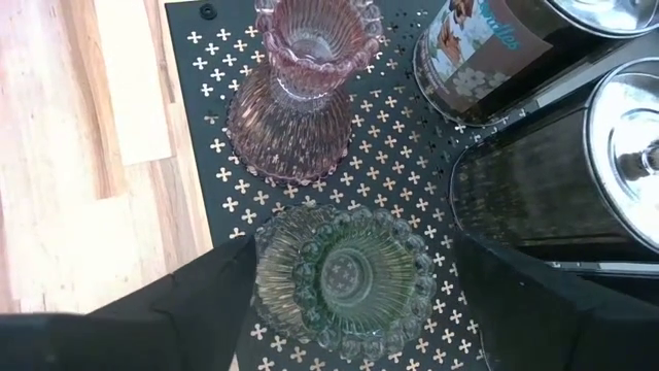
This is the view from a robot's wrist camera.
Say whether the arm needs to shift left or right to align with the knobbed lid at (621,143).
Answer: right
How far does the labelled can at (497,47) sit from the gripper fingertips?
Answer: 11.1 cm
Tell me how far into the scene the knobbed lid at (621,143) sits, measured from the camera.
Answer: 12.0 cm
